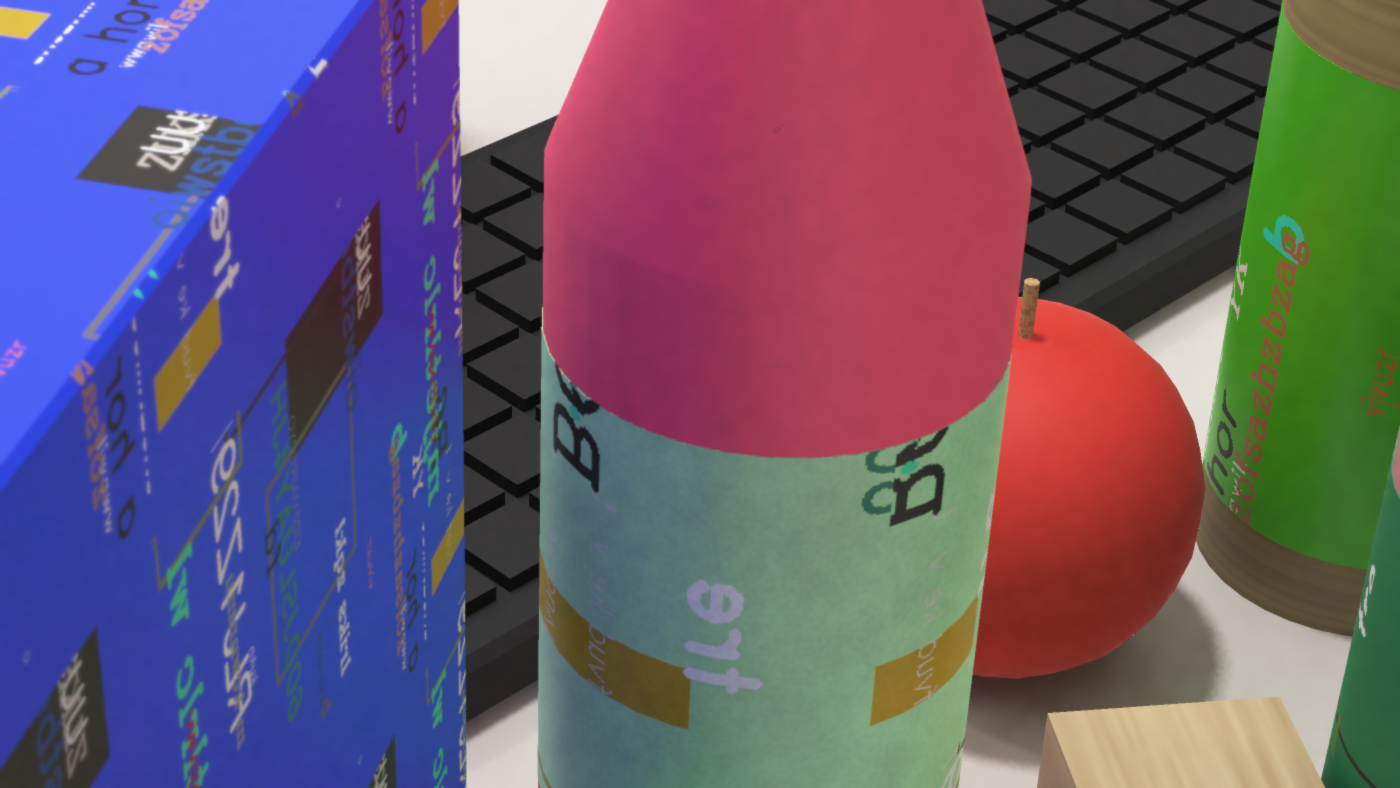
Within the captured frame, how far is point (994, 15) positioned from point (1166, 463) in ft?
0.744

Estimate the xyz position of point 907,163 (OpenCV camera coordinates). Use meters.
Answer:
(0.024, -0.026, 0.315)

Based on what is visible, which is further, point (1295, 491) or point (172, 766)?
point (1295, 491)

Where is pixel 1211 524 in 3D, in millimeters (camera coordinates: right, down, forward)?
(93, 24, 501)

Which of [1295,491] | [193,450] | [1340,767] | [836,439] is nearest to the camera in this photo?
[193,450]

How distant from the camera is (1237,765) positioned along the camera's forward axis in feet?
1.327

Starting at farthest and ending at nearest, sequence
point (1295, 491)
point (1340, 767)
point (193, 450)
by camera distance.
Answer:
point (1295, 491) → point (1340, 767) → point (193, 450)

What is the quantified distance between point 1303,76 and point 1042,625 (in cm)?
9.8

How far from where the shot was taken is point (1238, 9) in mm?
659

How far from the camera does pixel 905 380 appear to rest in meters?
0.326

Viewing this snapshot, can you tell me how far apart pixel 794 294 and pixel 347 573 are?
0.063 metres

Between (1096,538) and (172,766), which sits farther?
(1096,538)

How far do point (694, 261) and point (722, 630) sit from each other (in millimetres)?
52

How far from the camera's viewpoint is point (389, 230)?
0.919 feet

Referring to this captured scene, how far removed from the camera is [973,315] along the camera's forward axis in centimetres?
32.8

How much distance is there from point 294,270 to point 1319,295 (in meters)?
0.249

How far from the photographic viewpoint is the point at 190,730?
0.244 m

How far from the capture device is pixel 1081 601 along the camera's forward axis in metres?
0.444

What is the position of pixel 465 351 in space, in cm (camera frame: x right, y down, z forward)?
(-4.4, -0.8, 52.3)

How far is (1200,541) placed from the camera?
50.7 cm

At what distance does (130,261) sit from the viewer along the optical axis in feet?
0.724

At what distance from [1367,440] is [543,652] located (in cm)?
16.5

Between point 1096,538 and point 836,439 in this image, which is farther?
point 1096,538
